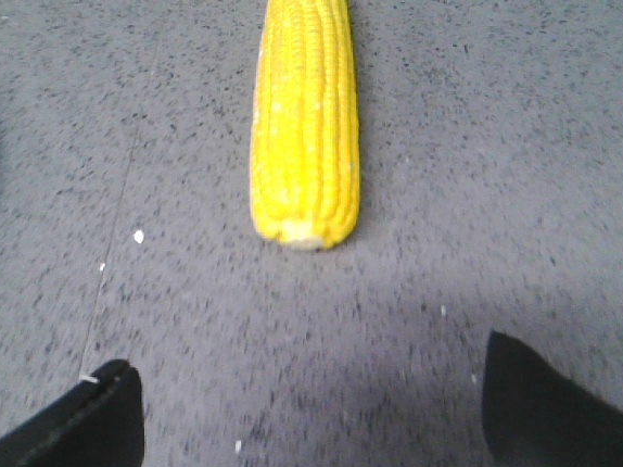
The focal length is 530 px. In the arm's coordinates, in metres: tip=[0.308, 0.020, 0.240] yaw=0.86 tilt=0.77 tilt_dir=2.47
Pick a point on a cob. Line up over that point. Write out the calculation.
Cob: at (305, 158)
Going straight down, the gripper lands at: (329, 437)
Offset right in the image ≈ -0.007 m
Offset up in the image ≈ 0.110 m
Image right, in the arm's axes = (cos(yaw), sin(yaw)) = (cos(0.86), sin(0.86)) = (0.652, 0.758)
Image up, in the arm's axes = (-sin(yaw), cos(yaw)) = (-0.758, 0.652)
Move = offset right × image right + offset up × image up = -0.007 × (0.652, 0.758) + 0.110 × (-0.758, 0.652) = (-0.088, 0.066) m
Goal = tip + move = (0.308, 0.020) + (-0.088, 0.066) = (0.220, 0.086) m
Distance to move = √((-0.088)² + 0.066²) = 0.110 m
Lined up to begin with (within 0.02 m)? 0.110 ≥ 0.02, so no
